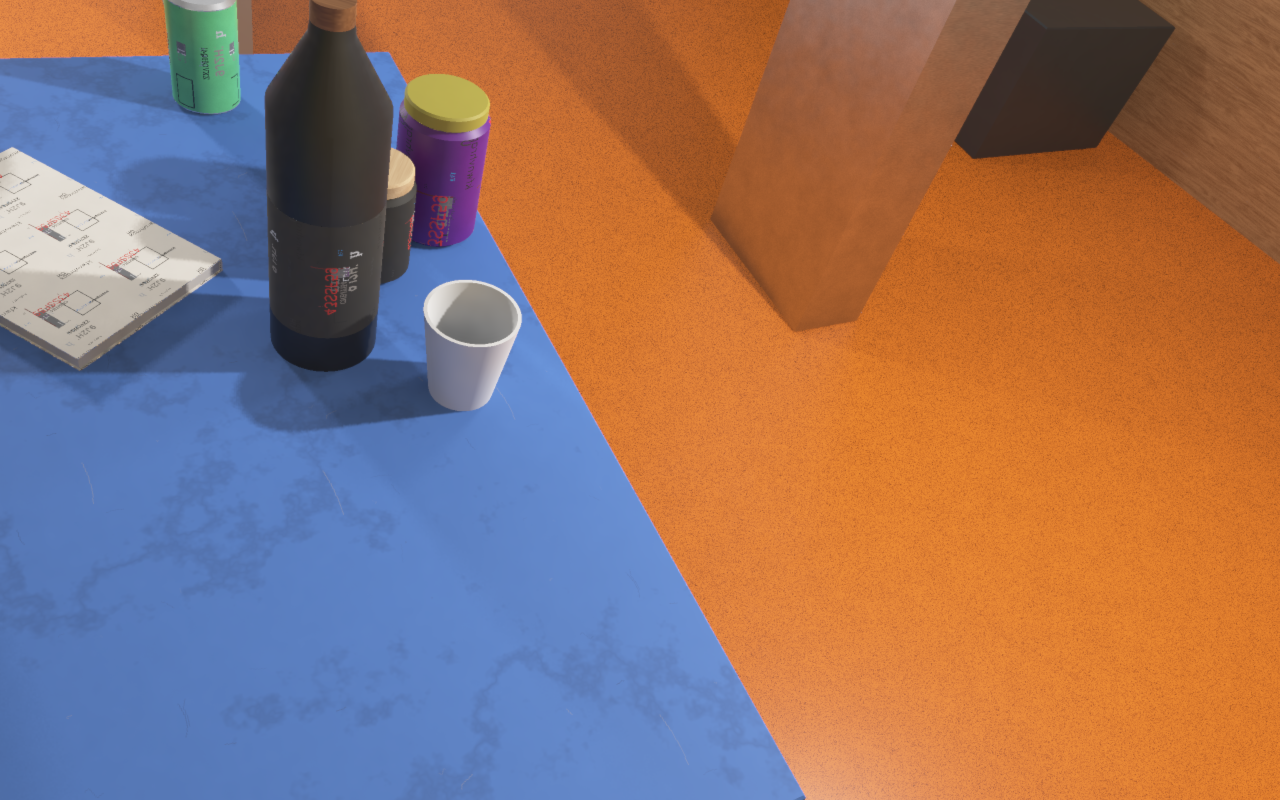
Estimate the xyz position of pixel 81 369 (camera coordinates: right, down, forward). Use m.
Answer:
(-0.440, -0.024, 0.793)

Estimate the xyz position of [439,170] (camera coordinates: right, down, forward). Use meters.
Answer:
(-0.184, -0.211, 0.924)

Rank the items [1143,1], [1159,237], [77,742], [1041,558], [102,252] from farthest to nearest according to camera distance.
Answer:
1. [1143,1]
2. [1159,237]
3. [1041,558]
4. [102,252]
5. [77,742]

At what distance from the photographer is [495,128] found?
8.054 ft

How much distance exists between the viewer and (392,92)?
1160mm

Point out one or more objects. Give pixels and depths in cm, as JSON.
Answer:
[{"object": "cup", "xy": [469, 322], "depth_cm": 86.5}, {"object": "jar", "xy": [444, 154], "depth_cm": 91.2}]

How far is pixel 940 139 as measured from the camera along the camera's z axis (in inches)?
75.62

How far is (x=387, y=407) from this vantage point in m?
0.844

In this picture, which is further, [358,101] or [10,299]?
[10,299]

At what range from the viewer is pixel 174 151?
998 millimetres

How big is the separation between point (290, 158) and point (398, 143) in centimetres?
24.0

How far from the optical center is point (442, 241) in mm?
986

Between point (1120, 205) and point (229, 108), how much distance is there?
2684 mm

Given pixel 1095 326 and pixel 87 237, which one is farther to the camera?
pixel 1095 326

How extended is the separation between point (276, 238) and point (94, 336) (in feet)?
0.581

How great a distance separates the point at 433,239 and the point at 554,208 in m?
1.342

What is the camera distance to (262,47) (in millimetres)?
2446

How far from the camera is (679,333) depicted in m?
2.108
